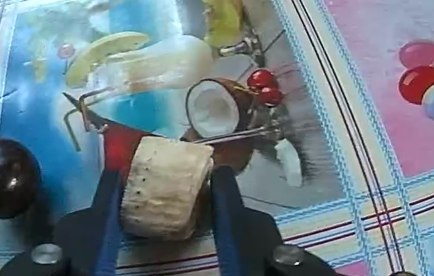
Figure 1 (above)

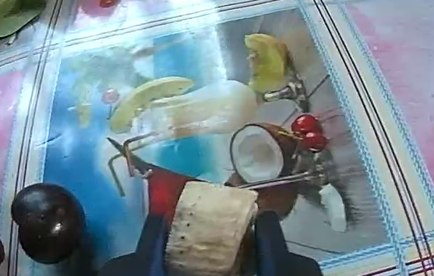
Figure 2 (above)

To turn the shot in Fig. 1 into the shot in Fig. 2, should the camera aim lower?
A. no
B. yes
A

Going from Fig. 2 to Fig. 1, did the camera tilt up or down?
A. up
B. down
B

